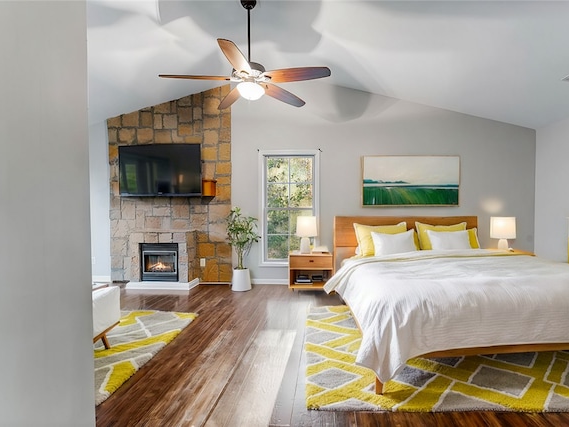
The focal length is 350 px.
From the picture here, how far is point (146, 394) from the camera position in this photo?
7.54ft

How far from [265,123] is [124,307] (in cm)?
321

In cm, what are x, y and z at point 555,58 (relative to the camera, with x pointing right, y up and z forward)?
(263, 151, 328)

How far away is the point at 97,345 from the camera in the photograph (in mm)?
3102

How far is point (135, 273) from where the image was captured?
5.35 meters

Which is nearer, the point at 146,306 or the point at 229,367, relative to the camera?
the point at 229,367

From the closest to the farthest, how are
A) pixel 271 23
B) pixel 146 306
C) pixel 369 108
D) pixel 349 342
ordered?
pixel 349 342
pixel 271 23
pixel 146 306
pixel 369 108

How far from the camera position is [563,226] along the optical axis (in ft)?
15.1

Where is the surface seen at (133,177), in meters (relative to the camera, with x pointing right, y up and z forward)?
(-2.37, 0.57, 5.59)

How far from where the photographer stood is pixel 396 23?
10.6 ft

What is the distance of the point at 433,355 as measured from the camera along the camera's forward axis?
7.53ft

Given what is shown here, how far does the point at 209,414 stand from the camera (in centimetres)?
205

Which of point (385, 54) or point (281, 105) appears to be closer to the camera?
point (385, 54)

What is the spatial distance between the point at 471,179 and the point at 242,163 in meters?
3.51

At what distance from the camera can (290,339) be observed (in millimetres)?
3166

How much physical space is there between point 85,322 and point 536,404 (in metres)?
2.49

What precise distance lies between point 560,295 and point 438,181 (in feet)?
10.1

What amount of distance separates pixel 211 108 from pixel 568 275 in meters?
4.91

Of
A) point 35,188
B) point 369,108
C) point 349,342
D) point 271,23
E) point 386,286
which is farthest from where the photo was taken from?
point 369,108

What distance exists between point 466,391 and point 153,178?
4.93 metres

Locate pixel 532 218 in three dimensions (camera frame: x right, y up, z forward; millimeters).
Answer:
(3762, -76, 5140)

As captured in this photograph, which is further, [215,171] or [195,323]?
[215,171]

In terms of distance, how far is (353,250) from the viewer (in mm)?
4999
